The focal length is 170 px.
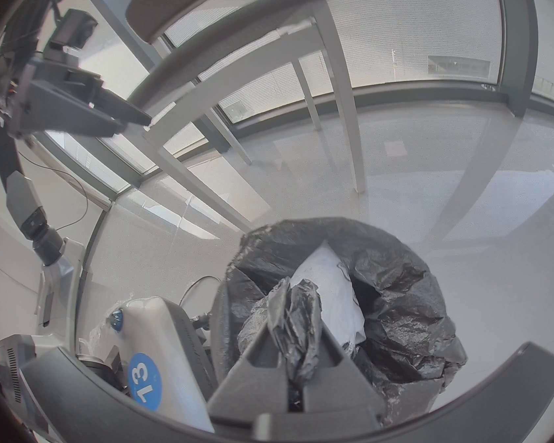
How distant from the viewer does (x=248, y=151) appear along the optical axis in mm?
784

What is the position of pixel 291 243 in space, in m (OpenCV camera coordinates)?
(0.015, 0.023, 0.179)

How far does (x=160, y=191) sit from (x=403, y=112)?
1488mm

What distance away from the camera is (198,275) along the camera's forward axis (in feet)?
1.83

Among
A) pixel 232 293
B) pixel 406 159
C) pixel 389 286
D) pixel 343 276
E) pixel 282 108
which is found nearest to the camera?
pixel 389 286

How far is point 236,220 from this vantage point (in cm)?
43.2

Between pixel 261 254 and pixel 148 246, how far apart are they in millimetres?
952

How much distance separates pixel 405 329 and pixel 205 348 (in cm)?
32.6

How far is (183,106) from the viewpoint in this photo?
7.96 inches

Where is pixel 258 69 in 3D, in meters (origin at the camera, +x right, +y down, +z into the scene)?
(-0.029, -0.201, 0.178)

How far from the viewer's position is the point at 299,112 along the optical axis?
26.22 inches

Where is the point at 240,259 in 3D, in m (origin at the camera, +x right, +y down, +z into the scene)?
(-0.043, 0.044, 0.196)

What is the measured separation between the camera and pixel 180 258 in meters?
0.65

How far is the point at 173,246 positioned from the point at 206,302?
359mm

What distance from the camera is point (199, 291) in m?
0.52

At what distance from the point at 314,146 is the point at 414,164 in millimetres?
349

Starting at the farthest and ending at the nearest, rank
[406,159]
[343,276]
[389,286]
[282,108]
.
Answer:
[282,108] > [406,159] > [343,276] > [389,286]

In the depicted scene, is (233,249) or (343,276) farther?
(233,249)

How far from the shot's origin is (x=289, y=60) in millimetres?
171

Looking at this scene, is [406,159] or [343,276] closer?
[343,276]

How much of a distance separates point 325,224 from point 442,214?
35.9cm

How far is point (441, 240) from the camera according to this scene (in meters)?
0.27

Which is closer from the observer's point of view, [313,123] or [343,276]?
[343,276]
